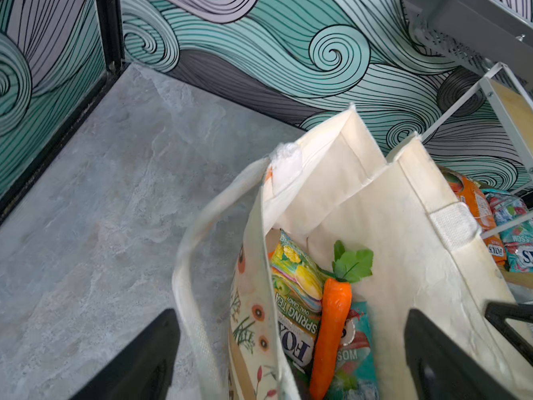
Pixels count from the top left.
Question: Imagine wiping the image blank with a sideways stroke beginning at the left border. Does the teal packet seen at (354, 384) vanish ahead of the centre point?
A: yes B: no
Answer: B

Question: Relative to the gripper in the camera image, which side does the teal packet seen at (354, 384) leave unoccupied, right or left?
A: right B: left
Answer: B

